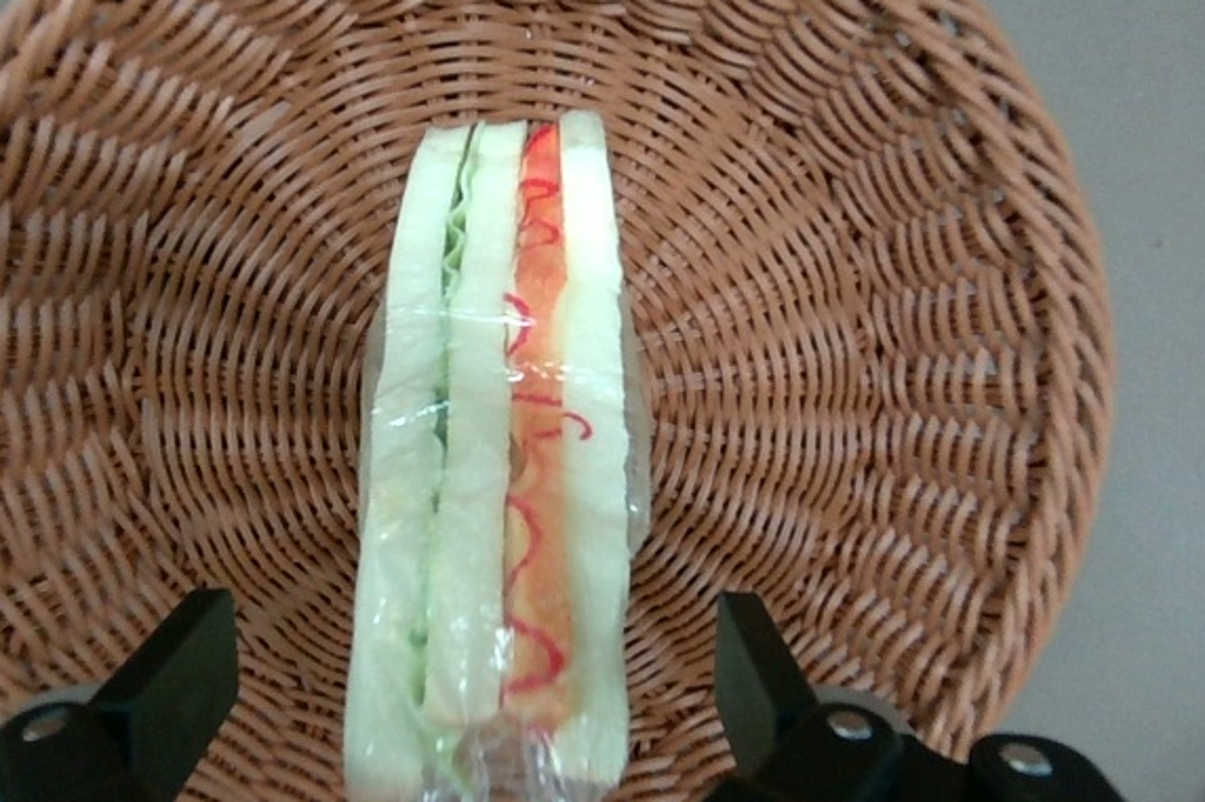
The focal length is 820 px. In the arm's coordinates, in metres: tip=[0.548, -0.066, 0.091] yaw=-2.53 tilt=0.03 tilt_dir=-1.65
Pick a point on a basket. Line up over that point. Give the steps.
Basket: pixel (142, 247)
Spot straight below the gripper: (482, 604)
Error right in the picture: about -0.097 m
Error up in the picture: about 0.071 m
Picture right, in the arm's axes = (cos(yaw), sin(yaw)) = (cos(-2.53), sin(-2.53)) = (-0.819, -0.574)
Picture up, in the arm's axes = (-sin(yaw), cos(yaw)) = (0.574, -0.819)
Move = error right * picture right + error up * picture up = -0.097 * (-0.819, -0.574) + 0.071 * (0.574, -0.819) = (0.120, -0.002) m
Target = tip + move = (0.548, -0.066) + (0.120, -0.002) = (0.668, -0.068) m
Distance to move = sqrt(0.120^2 + (-0.002)^2) = 0.120 m
Lined up to begin with (within 0.02 m)? 0.120 >= 0.02, so no
